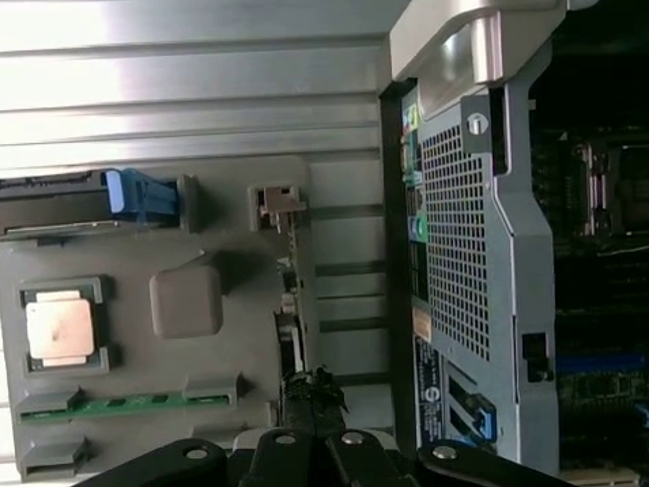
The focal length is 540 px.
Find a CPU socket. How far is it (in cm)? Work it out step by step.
Location: (646, 178)
Edge pixels: (643, 133), (647, 242)
Span in pixels = sqrt((647 - 643)**2 + (242 - 133)**2) = 109 px
True span ~ 7.4 cm
Distance from the camera = focal length * true span / span in pixels = 540 * 7.4 / 109 = 36.7 cm
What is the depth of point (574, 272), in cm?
36.1
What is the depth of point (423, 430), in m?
0.366
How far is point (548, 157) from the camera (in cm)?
35.9
